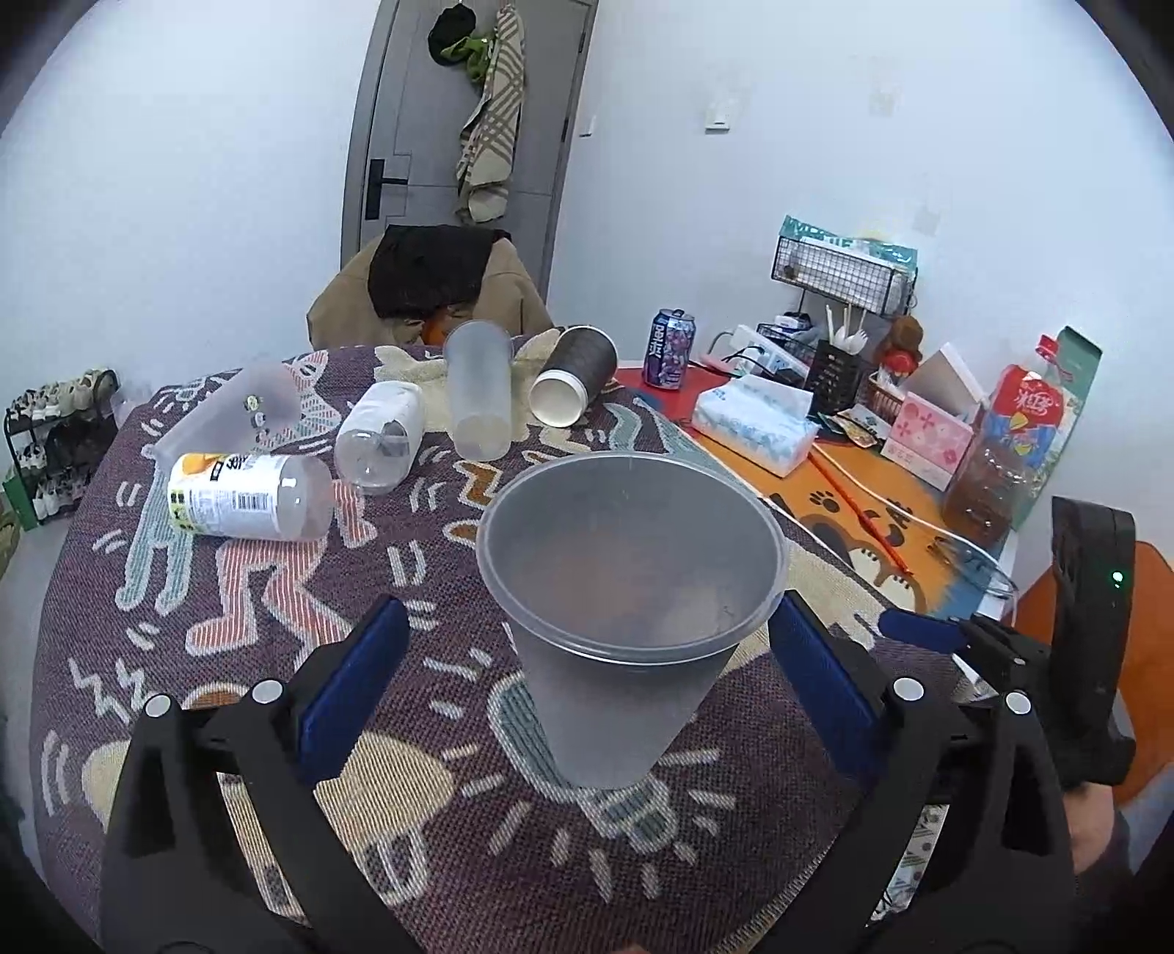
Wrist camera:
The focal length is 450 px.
Q1. Which direction should the frosted grey plastic cup @ (x=629, y=571) be pushed, toward the camera or away from the camera, so it ends up the same distance from the lens as the white bottle @ (x=381, y=435)?
A1. away from the camera

Q2. Which way does the dark paper cup @ (x=585, y=359) slide in the picture if it's pulled away from the white bottle @ (x=381, y=435), left or right?
A2. right

Q3. If the picture were mirrored top-to-bottom, would the dark paper cup @ (x=585, y=359) then sit nearer the bottom edge than the frosted grey plastic cup @ (x=629, y=571)?
A3. yes

Q4. Does the dark paper cup @ (x=585, y=359) miss out on being the less distant of it and the frosted grey plastic cup @ (x=629, y=571) from the lens?
A4. yes

Q5. Which direction, right or left, must x grow across the image so that the white bottle @ (x=381, y=435) gets a smaller x than the frosted grey plastic cup @ (x=629, y=571)?
A5. right

